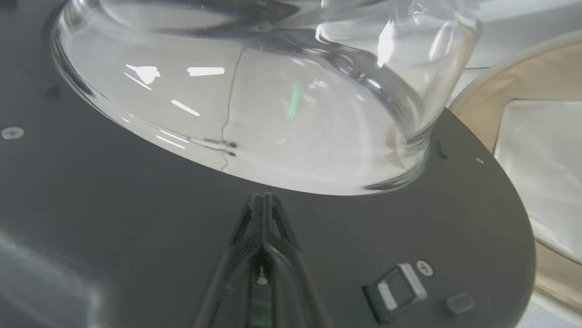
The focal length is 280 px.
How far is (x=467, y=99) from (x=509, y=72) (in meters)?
0.055

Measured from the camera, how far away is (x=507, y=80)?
0.330 meters

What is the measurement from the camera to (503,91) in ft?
1.138

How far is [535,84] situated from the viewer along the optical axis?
12.65 inches

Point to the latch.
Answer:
[397, 292]

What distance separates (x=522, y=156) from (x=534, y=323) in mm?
256

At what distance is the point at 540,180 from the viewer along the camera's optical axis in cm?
38.2

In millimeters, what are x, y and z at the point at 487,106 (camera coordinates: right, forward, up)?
(254, 376, 75)

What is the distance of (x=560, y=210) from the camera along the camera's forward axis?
369 mm

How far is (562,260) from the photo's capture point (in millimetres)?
345

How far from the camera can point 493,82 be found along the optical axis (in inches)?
13.29

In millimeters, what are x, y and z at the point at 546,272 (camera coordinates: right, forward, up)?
(300, 340, -127)

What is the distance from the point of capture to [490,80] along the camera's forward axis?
335 mm
